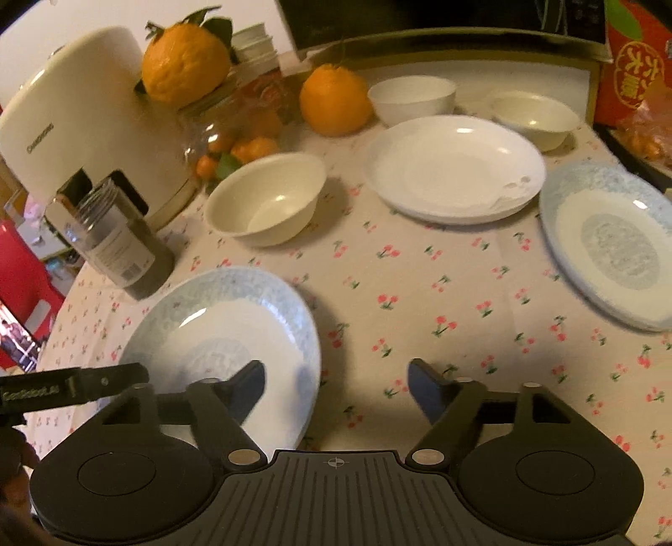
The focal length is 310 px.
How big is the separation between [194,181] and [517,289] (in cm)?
39.8

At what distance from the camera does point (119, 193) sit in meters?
0.24

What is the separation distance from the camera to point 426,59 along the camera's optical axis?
1.124ft

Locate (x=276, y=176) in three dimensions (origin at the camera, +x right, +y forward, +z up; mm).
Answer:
(-60, 297, 114)

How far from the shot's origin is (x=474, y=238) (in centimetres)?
22.7

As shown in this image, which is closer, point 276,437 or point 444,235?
point 276,437

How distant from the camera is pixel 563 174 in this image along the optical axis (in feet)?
0.70

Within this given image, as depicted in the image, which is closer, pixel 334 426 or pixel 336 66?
pixel 334 426

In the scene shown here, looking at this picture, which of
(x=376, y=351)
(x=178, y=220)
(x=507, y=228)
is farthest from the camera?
(x=178, y=220)

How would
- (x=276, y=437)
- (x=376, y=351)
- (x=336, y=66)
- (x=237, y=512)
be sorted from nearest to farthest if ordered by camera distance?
(x=237, y=512)
(x=276, y=437)
(x=376, y=351)
(x=336, y=66)

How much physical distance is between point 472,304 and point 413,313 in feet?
0.13

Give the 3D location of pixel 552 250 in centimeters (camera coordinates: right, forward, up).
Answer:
(16.7, 20.0, 3.0)

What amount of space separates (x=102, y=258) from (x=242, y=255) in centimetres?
14.3

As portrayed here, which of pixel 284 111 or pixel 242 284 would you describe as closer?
pixel 242 284

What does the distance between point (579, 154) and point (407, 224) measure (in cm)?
24.0

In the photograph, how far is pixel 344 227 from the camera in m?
0.27

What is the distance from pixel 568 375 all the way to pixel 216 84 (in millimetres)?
392

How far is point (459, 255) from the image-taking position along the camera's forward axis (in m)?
0.22

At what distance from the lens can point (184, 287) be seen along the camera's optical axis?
0.24 m

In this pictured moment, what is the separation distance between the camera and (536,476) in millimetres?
44

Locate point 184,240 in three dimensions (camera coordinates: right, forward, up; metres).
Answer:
(-0.175, 0.329, 0.056)

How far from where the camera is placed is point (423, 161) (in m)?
0.30

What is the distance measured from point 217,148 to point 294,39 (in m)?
0.18
